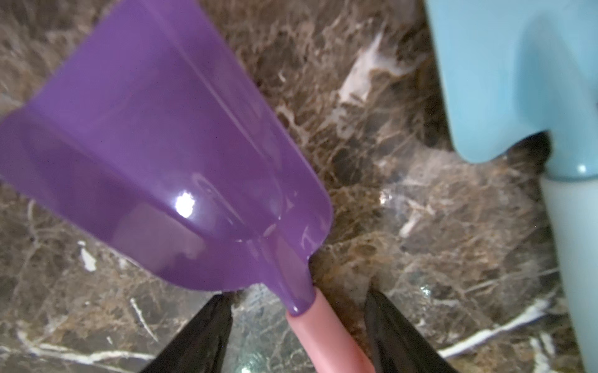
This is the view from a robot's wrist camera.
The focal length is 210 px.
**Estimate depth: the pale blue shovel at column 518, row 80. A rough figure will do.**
roughly 0.06 m

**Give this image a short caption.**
Purple and light blue toy shovels on marble

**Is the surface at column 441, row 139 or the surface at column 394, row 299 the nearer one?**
the surface at column 441, row 139

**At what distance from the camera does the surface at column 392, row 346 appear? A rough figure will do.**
roughly 0.07 m

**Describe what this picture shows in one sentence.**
A purple shovel with a pink handle lies on a brown marbled surface near two dark gripper fingertips, with part of a light blue shovel at the right.

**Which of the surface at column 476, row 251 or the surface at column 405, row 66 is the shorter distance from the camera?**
the surface at column 405, row 66

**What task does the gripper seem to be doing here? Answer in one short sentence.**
The gripper seems to be reaching to grasp the pink handle of a purple toy shovel.

